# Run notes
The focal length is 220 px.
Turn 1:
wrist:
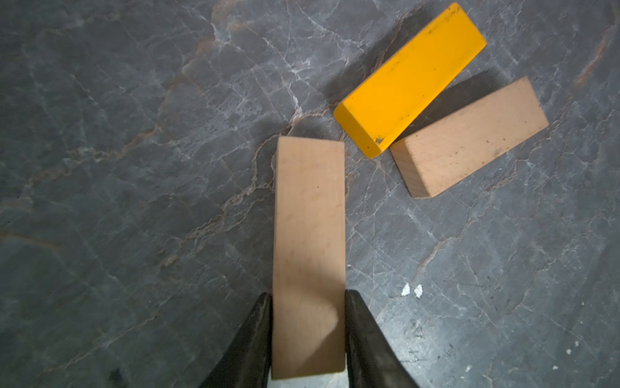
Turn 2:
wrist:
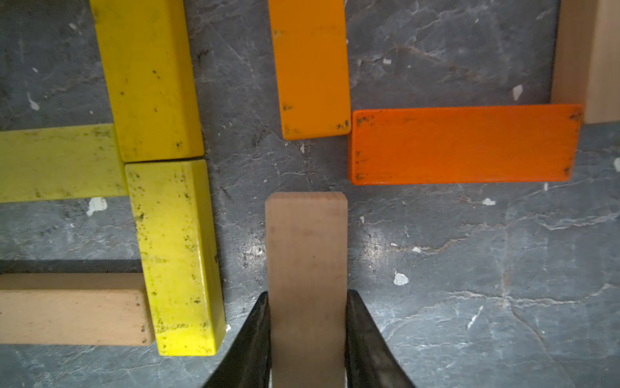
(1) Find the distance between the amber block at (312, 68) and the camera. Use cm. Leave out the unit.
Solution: 8.4
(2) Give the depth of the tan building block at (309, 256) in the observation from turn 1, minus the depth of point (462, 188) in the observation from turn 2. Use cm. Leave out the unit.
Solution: -2.0
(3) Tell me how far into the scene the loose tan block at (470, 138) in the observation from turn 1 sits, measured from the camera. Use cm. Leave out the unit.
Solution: 10.7
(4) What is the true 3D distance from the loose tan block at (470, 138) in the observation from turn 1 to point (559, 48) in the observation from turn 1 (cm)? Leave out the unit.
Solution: 11.7
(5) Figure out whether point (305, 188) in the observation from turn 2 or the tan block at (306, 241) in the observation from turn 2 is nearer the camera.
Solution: tan block at (306, 241) in the observation from turn 2
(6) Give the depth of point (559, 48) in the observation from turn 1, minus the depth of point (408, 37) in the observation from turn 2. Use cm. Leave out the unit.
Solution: 5.2
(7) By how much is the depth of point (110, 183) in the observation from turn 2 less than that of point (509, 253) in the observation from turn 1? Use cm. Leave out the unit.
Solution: 2.7
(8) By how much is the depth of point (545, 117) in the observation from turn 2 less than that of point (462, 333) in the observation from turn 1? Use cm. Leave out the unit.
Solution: 2.5
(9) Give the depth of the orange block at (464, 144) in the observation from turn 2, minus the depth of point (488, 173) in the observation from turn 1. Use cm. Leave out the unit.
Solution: -3.6
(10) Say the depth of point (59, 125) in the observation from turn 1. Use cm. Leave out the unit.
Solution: 8.7
